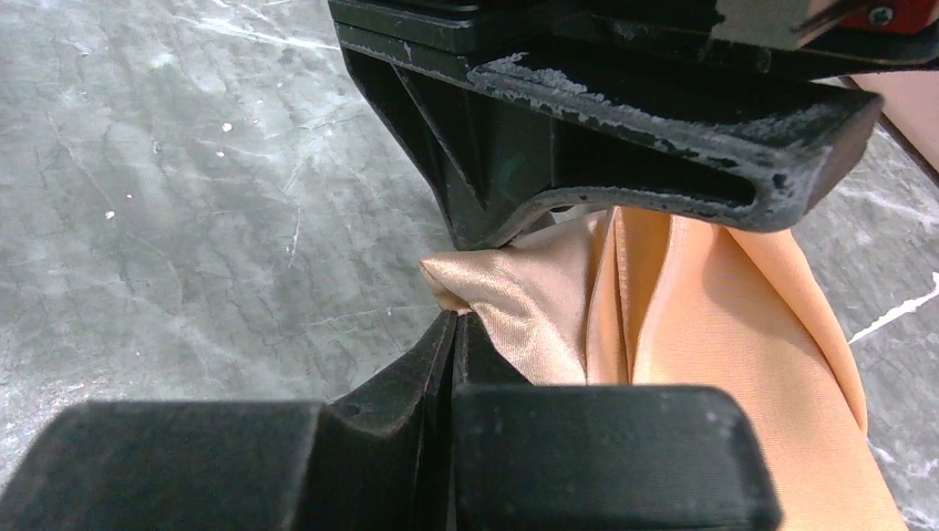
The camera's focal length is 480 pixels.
1. How far apart are the jaw tips and the cloth near (633,298) (mm)? A rough figure will do.
60 millimeters.
